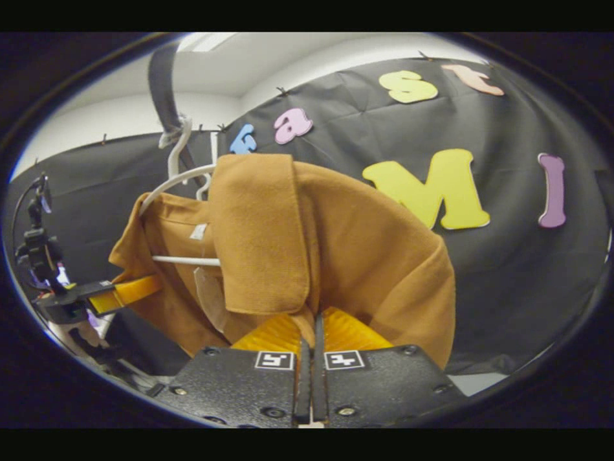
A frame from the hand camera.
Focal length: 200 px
hey which is further back, the point at (248, 142) or the point at (367, 337)
(a) the point at (367, 337)
(b) the point at (248, 142)
-> (b)
hey which is further back, the point at (395, 354) or the point at (393, 142)
(a) the point at (393, 142)
(b) the point at (395, 354)
-> (a)
hey which is further back, the point at (236, 151) or the point at (360, 361)
(a) the point at (236, 151)
(b) the point at (360, 361)
-> (a)
From where this photo was taken, how far away is the point at (416, 140)?
(a) 0.43 m
(b) 0.20 m
-> (a)
From the point at (395, 354), how far is the point at (236, 151)?
(a) 1.14 m
(b) 0.80 m
(c) 1.62 m
(d) 0.56 m
-> (a)
